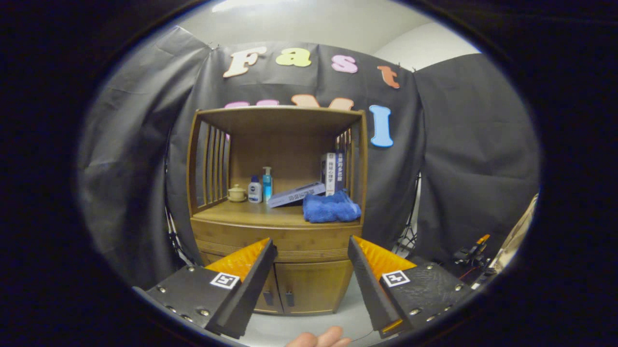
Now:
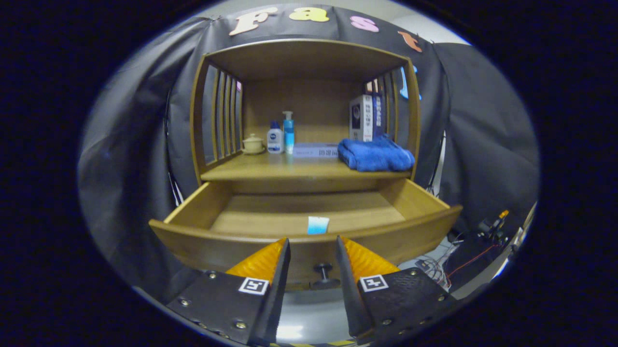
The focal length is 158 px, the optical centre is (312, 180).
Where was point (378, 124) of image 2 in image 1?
[339, 179]
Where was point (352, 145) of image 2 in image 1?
[309, 201]
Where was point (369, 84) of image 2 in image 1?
[338, 138]
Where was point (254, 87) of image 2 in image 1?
[240, 140]
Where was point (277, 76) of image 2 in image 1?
[259, 133]
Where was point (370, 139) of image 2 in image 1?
[332, 193]
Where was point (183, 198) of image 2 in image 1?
[176, 229]
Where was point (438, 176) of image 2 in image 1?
[415, 215]
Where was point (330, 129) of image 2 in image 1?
[302, 181]
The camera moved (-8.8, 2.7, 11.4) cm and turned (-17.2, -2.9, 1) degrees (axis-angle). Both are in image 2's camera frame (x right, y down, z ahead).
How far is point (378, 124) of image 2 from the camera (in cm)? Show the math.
Match in image 1: (339, 179)
Lens distortion: too large to triangulate
Depth ≈ 47.8 cm
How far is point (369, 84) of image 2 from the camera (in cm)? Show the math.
Match in image 1: (338, 138)
Lens distortion: too large to triangulate
Depth ≈ 55.1 cm
